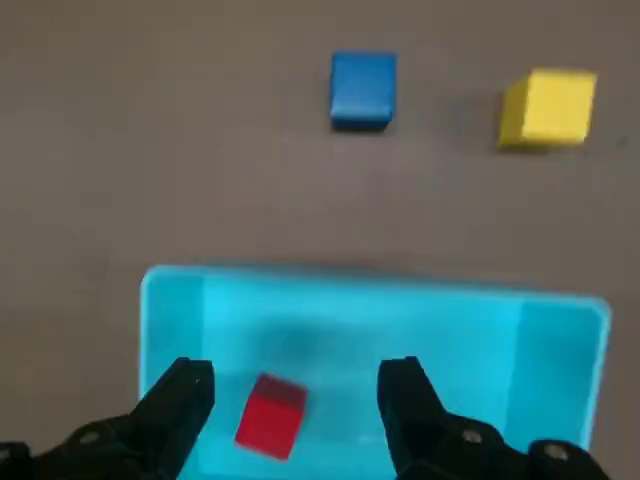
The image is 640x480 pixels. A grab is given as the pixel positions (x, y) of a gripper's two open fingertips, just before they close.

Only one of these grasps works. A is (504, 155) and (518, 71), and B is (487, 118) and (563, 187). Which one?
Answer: A

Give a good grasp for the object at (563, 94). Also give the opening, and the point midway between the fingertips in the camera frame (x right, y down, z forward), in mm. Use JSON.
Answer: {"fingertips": [[485, 120], [591, 112]], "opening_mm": 89, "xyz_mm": [182, -108, 324]}

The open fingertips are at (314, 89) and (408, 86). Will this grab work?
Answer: Yes

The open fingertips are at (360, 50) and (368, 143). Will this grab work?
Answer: Yes

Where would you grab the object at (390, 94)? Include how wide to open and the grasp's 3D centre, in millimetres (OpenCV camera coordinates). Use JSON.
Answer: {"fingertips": [[318, 95], [403, 98]], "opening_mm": 71, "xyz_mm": [32, -124, 325]}

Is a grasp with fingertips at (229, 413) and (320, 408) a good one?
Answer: Yes

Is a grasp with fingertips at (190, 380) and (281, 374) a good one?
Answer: No

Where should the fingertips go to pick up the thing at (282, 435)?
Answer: [[237, 397], [310, 423]]

